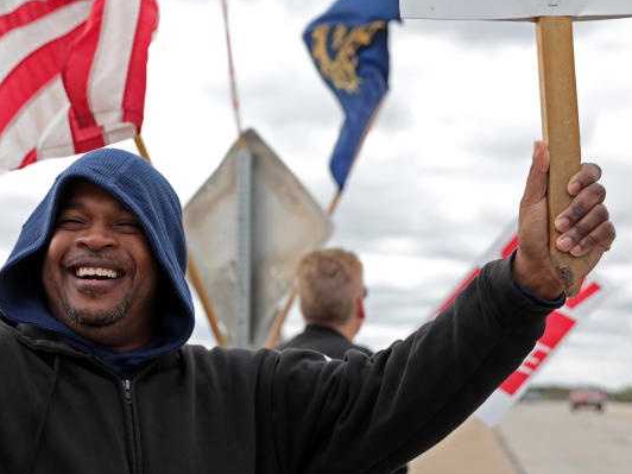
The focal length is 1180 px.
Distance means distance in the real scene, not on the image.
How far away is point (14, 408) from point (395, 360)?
81 centimetres

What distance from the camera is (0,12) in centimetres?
554

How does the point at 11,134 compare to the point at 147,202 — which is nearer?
the point at 147,202

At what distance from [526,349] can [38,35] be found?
3802mm

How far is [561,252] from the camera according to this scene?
7.50 ft

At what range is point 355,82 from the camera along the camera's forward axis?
22.2ft

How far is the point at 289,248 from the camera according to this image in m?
6.19

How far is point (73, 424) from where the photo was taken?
2.36 metres

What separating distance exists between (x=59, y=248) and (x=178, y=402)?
1.45ft

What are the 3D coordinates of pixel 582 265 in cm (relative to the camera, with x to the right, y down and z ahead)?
(51, 5, 231)

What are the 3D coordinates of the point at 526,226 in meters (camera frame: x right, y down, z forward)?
(0.41, -0.02, 2.34)

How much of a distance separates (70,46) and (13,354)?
9.56 feet

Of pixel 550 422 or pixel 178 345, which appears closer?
pixel 178 345

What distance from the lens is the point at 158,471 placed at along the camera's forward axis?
236cm

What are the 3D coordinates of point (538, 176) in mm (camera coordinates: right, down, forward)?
(439, -120, 2357)

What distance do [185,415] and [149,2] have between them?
2.99 m

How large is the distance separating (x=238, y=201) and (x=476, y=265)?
1.89 meters

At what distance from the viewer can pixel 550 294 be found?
2.33 meters

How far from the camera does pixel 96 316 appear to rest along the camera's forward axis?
8.33 feet

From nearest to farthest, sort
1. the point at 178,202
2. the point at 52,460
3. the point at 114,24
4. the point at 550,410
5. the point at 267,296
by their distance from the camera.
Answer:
the point at 52,460
the point at 178,202
the point at 114,24
the point at 267,296
the point at 550,410

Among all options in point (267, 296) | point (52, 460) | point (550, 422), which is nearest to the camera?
point (52, 460)

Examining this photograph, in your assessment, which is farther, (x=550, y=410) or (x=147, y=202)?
(x=550, y=410)

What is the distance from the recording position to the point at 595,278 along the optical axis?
5.18 meters
